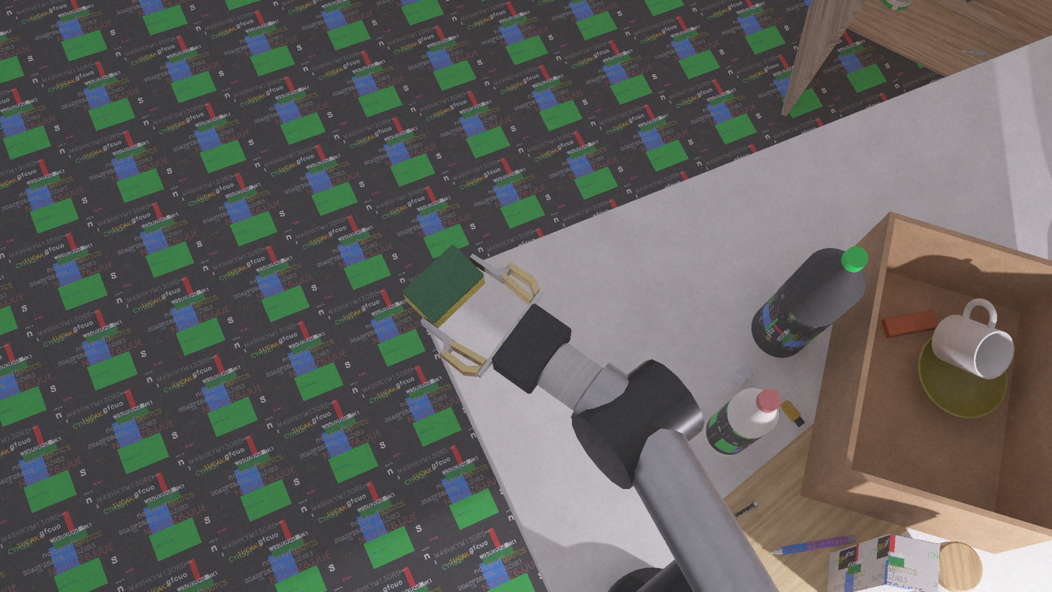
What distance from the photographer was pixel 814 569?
1.643 meters

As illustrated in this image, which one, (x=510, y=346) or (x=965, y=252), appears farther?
(x=965, y=252)

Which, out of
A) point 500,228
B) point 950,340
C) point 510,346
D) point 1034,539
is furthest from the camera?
point 500,228

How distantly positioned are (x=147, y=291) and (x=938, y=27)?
6.532ft

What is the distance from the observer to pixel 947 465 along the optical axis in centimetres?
171.6

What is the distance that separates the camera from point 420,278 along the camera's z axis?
141.6 cm

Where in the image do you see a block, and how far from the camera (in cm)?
[909,324], 177.0 cm

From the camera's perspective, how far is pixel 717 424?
161.8 centimetres

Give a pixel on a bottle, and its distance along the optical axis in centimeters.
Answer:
(742, 421), 154.1 centimeters

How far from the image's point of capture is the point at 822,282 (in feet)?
4.968

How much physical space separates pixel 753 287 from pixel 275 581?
43.97 inches

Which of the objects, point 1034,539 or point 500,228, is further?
point 500,228

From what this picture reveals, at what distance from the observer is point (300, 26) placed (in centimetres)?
265.4

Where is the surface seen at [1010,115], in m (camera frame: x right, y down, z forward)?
(0.823, -0.307, 1.944)

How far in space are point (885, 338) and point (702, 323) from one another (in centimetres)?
29.0

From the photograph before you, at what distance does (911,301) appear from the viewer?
70.88 inches

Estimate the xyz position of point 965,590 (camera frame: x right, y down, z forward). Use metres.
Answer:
(0.580, 0.388, 1.507)

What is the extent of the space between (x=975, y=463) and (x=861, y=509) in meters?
0.210

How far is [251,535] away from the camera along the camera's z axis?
89.03 inches
